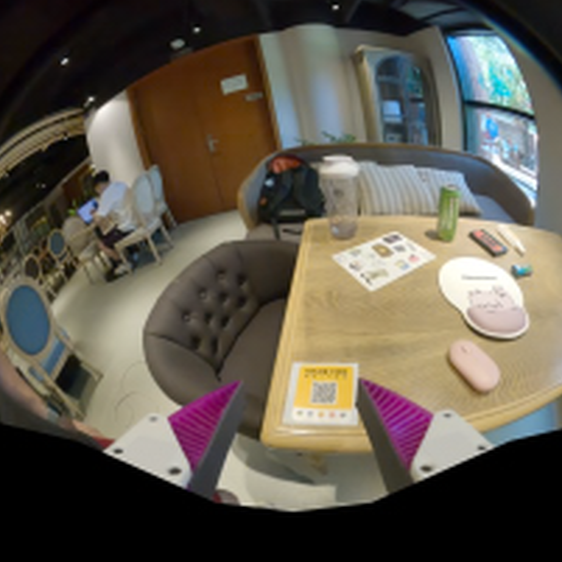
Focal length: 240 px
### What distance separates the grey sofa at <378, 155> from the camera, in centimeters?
136.1 cm.

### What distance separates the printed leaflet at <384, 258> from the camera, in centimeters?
52.0 cm.

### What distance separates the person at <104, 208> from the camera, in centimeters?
182.8 cm.

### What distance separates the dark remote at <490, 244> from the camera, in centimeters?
46.7 cm.

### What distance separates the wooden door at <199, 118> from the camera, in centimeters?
246.8 cm.

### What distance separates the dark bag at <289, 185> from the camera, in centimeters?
134.7 cm.

